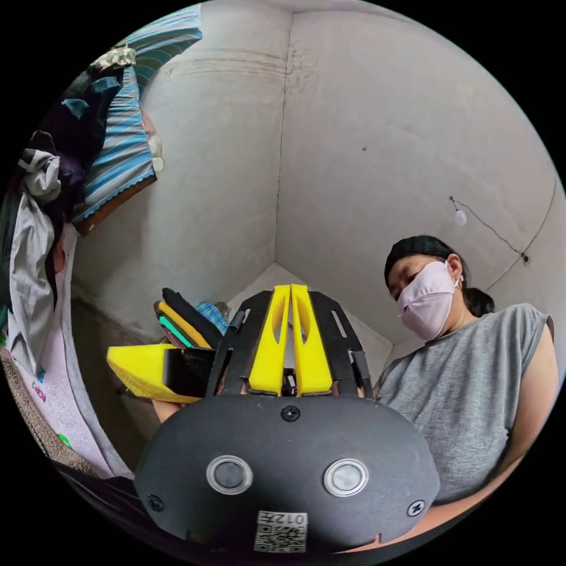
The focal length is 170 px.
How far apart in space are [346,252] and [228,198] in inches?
71.46

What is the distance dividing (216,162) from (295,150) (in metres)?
1.05

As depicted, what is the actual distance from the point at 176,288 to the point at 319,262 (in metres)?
2.30

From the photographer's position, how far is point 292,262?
3363 mm

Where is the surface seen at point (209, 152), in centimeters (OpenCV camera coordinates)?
(-75.8, -131.8, 117.9)

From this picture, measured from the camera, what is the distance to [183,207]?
136.9 cm

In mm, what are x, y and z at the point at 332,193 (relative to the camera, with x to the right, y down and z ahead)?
(593, -1211, 1880)

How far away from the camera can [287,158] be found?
1.85 metres

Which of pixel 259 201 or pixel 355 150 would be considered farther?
pixel 259 201

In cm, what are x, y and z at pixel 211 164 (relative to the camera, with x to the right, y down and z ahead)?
(-76.0, -124.8, 130.1)

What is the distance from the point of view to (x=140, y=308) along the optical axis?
4.916 feet

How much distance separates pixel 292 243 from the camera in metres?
3.00

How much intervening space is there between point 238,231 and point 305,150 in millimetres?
1435

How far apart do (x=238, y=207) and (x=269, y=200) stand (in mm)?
604

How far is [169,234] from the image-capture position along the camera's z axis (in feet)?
4.63

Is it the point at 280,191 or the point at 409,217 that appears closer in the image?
the point at 409,217

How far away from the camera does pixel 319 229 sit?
242.3 cm

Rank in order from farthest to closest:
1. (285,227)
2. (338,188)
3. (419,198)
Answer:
(285,227) > (338,188) > (419,198)

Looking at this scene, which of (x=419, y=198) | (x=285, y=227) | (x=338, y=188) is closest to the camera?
(x=419, y=198)

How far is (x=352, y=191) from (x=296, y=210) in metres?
0.97

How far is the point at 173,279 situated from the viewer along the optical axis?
69.05 inches

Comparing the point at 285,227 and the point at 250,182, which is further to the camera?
the point at 285,227

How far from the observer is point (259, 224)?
8.278ft
